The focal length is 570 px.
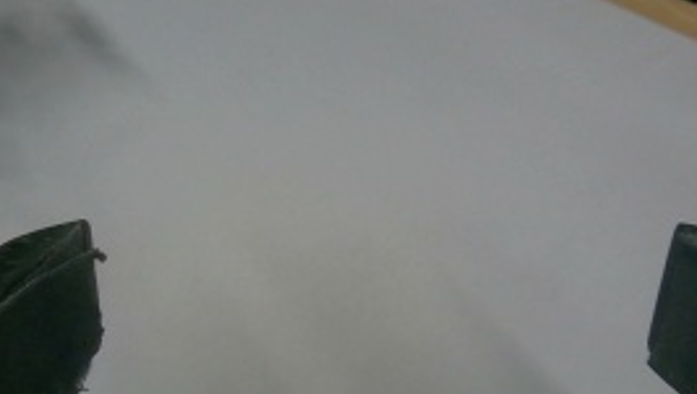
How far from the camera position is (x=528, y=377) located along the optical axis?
0.705ft

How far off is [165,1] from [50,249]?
1.260 feet

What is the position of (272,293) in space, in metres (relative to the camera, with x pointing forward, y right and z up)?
(0.236, -0.032, -0.041)

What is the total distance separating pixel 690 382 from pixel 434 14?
369 millimetres

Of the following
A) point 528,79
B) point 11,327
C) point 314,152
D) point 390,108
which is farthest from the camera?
point 528,79

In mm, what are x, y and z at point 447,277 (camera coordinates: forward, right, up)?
(247, 42, -35)

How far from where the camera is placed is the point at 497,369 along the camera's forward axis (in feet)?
0.711

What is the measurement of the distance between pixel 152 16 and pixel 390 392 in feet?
1.034

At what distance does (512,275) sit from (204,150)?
166mm

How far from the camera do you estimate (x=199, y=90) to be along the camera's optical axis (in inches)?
13.26

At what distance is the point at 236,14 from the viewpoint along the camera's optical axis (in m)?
0.405

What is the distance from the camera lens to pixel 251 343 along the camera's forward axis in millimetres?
219

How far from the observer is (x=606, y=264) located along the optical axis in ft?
0.840

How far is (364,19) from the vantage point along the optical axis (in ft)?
1.332

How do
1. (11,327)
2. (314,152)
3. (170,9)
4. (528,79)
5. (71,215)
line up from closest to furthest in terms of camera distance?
(11,327) < (71,215) < (314,152) < (528,79) < (170,9)

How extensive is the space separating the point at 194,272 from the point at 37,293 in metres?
0.176

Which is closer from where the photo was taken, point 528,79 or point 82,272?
point 82,272

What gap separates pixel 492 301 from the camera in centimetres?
23.9

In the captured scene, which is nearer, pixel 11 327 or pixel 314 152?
pixel 11 327

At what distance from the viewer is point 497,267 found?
252 millimetres

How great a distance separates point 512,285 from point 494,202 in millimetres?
50

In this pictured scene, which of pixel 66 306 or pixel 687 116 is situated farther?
pixel 687 116

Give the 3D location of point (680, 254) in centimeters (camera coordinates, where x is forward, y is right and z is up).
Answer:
(8.4, 4.8, -0.8)
